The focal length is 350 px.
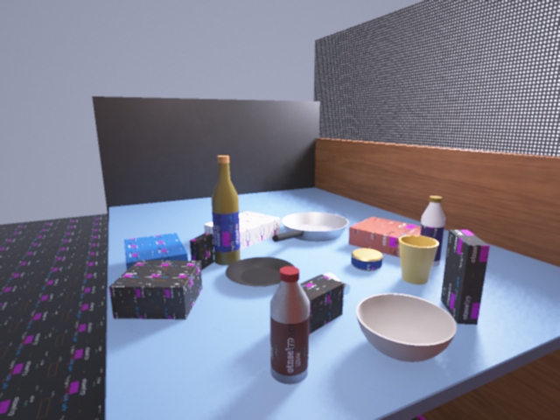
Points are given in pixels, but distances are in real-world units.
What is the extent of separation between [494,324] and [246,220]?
0.766 metres

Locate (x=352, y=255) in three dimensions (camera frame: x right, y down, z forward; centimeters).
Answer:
(20.0, 12.5, 96.3)

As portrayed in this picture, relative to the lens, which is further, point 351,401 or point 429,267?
point 429,267

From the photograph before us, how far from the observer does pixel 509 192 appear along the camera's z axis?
105.7cm

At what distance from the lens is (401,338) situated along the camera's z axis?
64.1 centimetres

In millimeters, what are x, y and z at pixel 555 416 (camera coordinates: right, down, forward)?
(799, 598, 1009)

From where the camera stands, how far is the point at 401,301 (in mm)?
680

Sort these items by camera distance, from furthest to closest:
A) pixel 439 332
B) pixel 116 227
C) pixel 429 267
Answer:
pixel 116 227 → pixel 429 267 → pixel 439 332

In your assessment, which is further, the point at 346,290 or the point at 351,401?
the point at 346,290

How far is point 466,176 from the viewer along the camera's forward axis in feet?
3.873

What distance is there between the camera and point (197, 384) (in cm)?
53.5

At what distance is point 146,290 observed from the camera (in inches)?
27.37

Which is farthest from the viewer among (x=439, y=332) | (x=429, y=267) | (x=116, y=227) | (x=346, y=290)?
(x=116, y=227)

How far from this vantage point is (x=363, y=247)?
1.102 m

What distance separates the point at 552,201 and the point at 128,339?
3.635ft

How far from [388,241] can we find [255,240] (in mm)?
420

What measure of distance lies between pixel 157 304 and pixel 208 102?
125.9cm

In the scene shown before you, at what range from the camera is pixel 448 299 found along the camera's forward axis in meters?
0.737

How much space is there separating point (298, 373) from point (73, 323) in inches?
85.78

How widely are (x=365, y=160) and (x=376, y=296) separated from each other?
1076mm

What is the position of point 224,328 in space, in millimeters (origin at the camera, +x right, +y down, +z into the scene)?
(-109, 232, 679)

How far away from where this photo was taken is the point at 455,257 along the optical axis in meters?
0.706

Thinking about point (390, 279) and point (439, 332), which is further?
point (390, 279)
